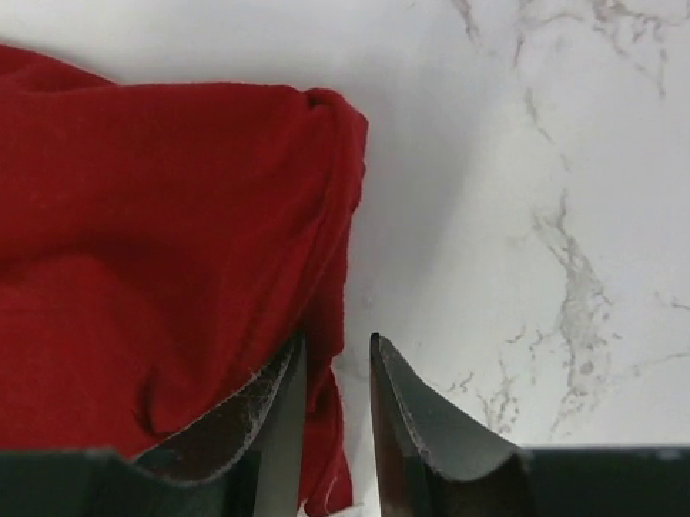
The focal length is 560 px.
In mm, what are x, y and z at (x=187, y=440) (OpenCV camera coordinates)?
(-23, 27, 81)

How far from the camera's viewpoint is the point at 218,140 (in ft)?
0.441

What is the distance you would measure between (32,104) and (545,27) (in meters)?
0.134

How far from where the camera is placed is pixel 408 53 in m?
0.153

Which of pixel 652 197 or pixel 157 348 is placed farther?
pixel 652 197

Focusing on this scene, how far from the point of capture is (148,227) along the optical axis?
139mm

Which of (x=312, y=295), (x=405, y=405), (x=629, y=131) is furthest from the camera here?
(x=629, y=131)

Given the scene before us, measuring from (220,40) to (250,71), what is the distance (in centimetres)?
1.1

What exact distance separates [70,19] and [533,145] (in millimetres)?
130

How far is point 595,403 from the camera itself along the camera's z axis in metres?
0.185

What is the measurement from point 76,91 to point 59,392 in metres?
0.082

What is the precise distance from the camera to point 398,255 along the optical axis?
0.546 feet

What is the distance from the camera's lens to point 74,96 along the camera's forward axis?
0.426 ft

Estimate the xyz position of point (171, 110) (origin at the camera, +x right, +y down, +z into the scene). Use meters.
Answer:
(-0.041, -0.035, 0.132)

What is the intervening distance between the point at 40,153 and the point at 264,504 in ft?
0.327

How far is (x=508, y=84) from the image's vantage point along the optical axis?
158 mm

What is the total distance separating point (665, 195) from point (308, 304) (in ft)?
0.377

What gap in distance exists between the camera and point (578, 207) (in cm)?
16.8

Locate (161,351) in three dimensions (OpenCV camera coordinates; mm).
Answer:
(-48, 24, 146)

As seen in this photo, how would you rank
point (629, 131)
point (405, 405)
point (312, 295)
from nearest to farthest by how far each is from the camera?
1. point (405, 405)
2. point (312, 295)
3. point (629, 131)

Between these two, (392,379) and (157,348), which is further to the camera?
(157,348)

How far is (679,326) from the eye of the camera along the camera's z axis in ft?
0.595
